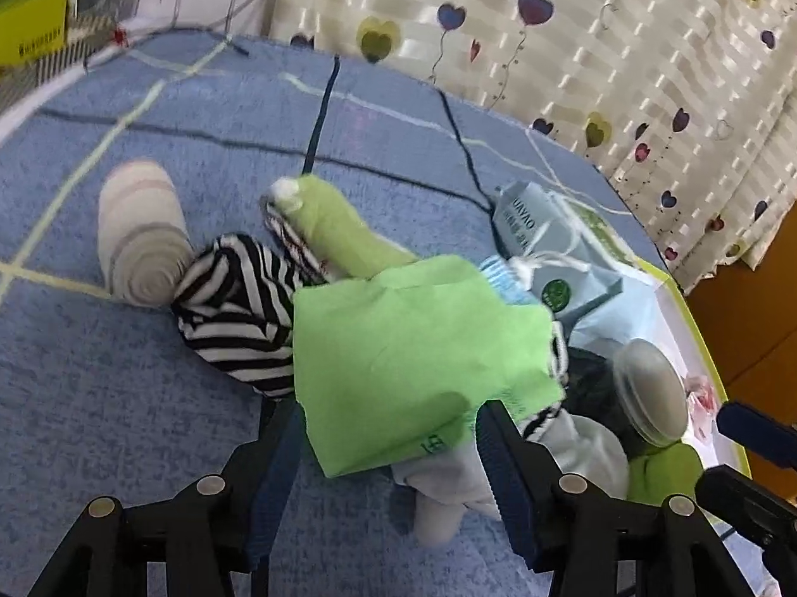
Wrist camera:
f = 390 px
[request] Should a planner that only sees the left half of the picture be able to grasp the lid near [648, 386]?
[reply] no
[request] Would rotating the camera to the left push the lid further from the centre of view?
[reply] yes
